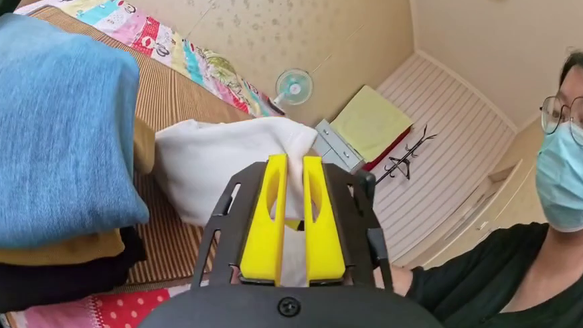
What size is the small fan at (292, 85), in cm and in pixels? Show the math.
Physical size ≈ 34.7 cm
Edges: (292, 69), (292, 105)
Size in pixels = 105 − 69 = 36 px
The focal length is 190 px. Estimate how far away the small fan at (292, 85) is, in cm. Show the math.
Distance = focal length × physical size ÷ size in pixels = 190 × 34.7 ÷ 36 = 183.1 cm
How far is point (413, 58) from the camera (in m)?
2.676
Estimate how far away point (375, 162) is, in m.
2.638
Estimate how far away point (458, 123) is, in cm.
221.0
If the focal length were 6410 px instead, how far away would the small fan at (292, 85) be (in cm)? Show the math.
Distance = focal length × physical size ÷ size in pixels = 6410 × 34.7 ÷ 36 = 6178.5 cm
